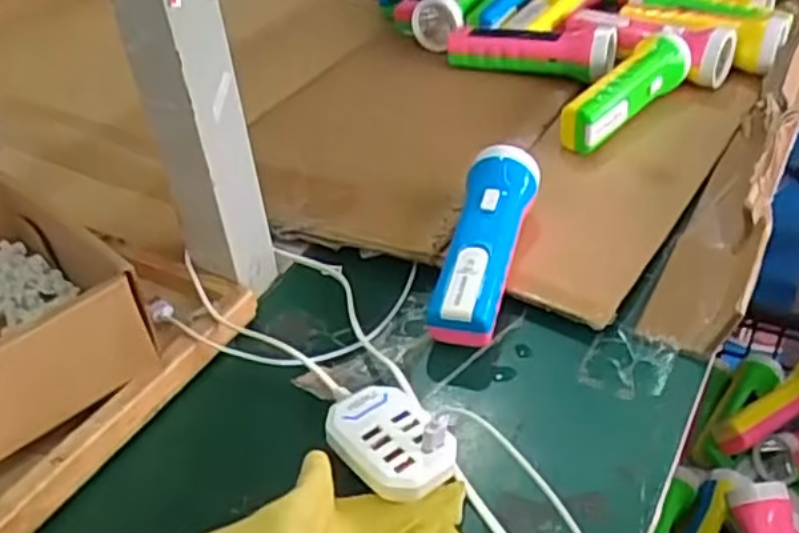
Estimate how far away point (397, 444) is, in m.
0.428
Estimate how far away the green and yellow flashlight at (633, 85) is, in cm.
70.9
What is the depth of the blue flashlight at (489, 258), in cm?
54.5
